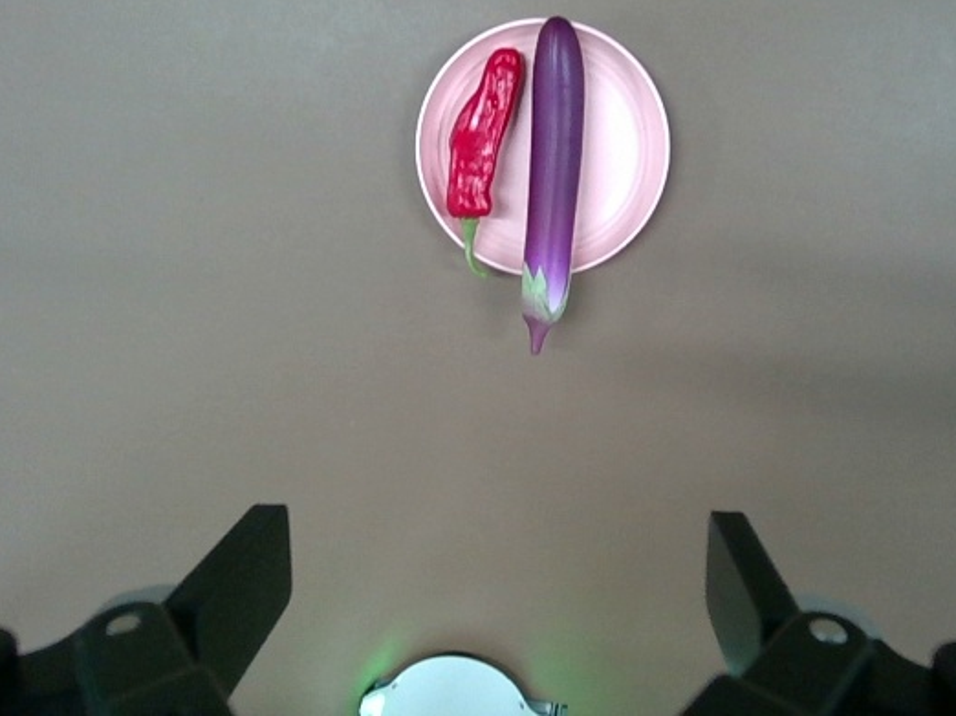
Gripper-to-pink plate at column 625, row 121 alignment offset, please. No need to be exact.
I'd say 0.07 m to the right and 0.15 m up.

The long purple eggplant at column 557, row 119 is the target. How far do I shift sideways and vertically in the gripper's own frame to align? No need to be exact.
To line the gripper up with the long purple eggplant at column 557, row 119 in its own frame, it should move 0.02 m to the right and 0.15 m up.

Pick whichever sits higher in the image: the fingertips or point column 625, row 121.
In the image, point column 625, row 121 appears higher than the fingertips.

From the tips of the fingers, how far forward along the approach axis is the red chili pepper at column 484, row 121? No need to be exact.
0.39 m from the fingertips.

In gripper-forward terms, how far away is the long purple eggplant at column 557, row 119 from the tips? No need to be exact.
About 0.37 m.

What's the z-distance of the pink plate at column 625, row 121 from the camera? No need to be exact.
Somewhere near 0.56 m.

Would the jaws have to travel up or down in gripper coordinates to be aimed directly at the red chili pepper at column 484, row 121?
In the tool frame, the vertical direction toward the red chili pepper at column 484, row 121 is up.

